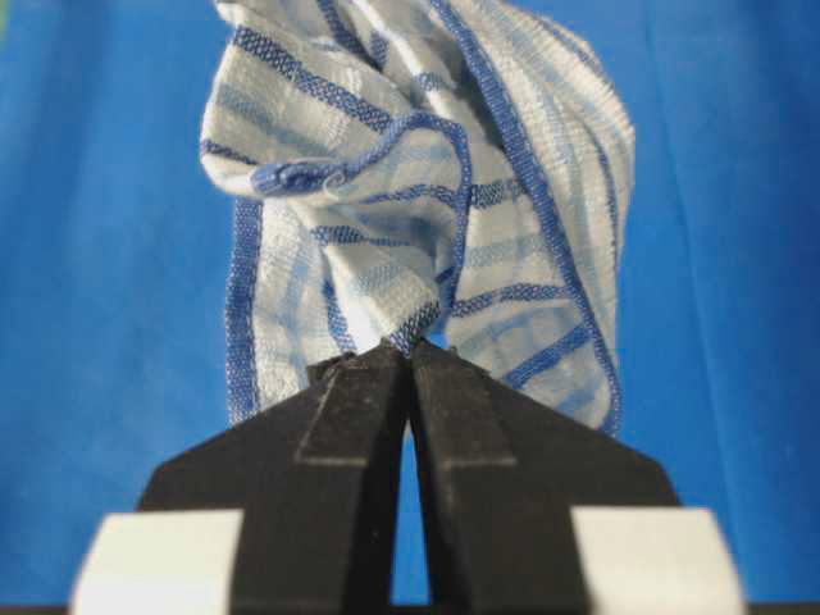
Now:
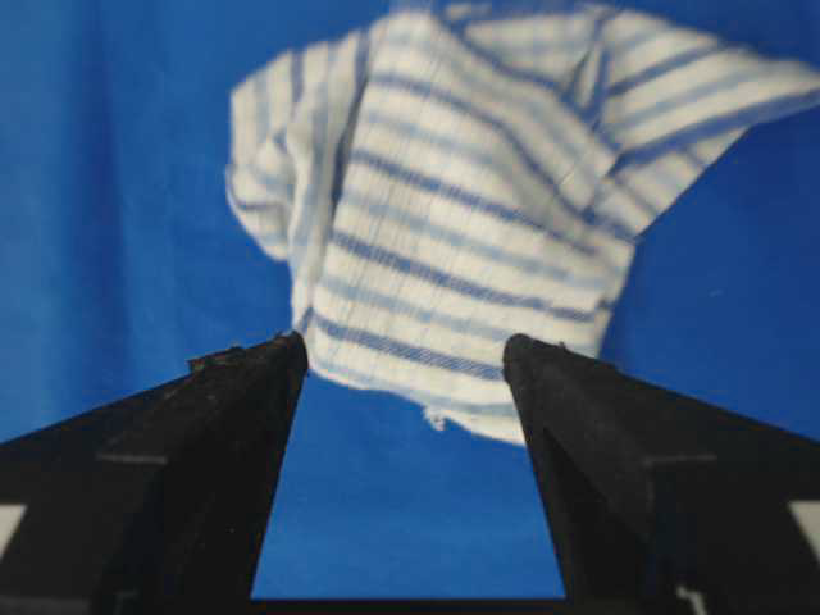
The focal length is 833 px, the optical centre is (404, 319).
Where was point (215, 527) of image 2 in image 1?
on the gripper
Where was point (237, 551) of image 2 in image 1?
on the gripper
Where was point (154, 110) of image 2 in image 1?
hidden
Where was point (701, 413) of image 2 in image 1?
on the gripper
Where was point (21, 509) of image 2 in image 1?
on the gripper
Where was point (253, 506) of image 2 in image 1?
on the gripper
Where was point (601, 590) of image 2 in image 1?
on the gripper
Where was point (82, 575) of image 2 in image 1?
on the gripper
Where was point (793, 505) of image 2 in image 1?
on the gripper
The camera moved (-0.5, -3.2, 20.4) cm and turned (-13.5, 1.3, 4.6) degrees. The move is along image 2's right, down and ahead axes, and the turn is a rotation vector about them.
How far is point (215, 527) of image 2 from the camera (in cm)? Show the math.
Match in image 1: it moves with the camera, so can't triangulate
Estimated depth ≈ 11.8 cm
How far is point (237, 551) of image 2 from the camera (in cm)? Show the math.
Match in image 1: it moves with the camera, so can't triangulate
Estimated depth ≈ 11.8 cm
